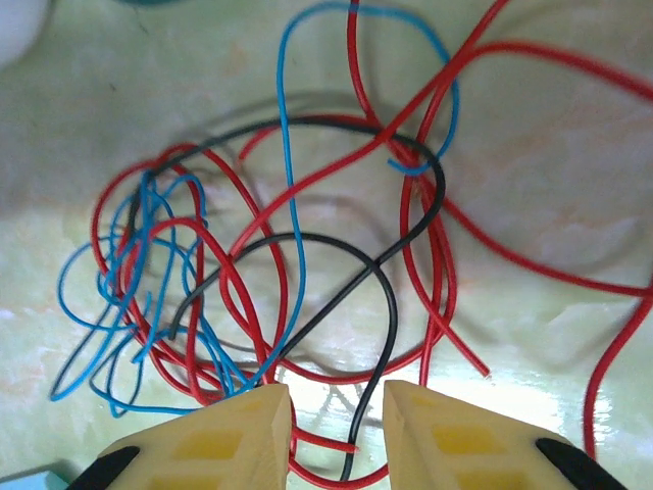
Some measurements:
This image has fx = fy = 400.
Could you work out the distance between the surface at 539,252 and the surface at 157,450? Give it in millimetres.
132 mm
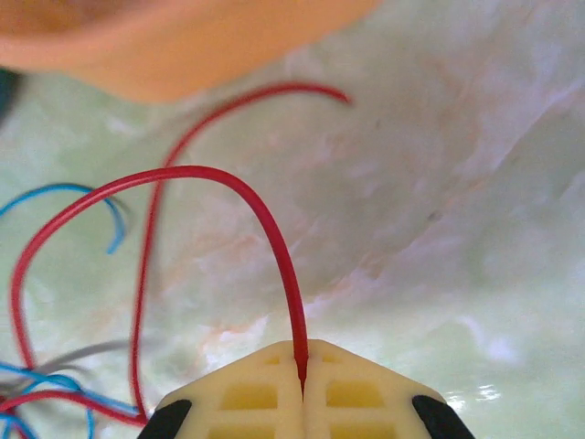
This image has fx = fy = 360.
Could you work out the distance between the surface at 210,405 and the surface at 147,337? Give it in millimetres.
98 mm
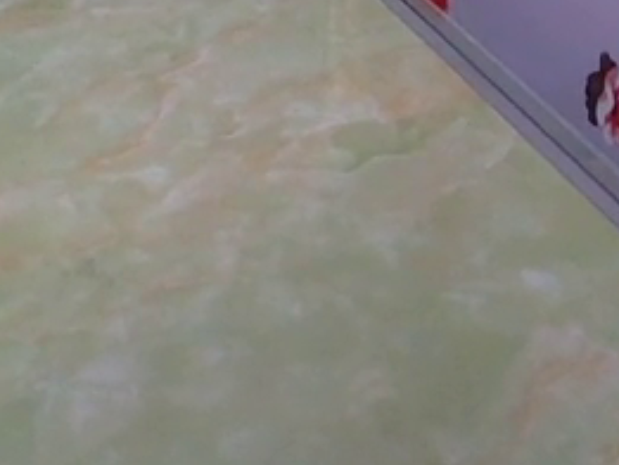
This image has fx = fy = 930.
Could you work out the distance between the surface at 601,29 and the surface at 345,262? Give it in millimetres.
182 mm
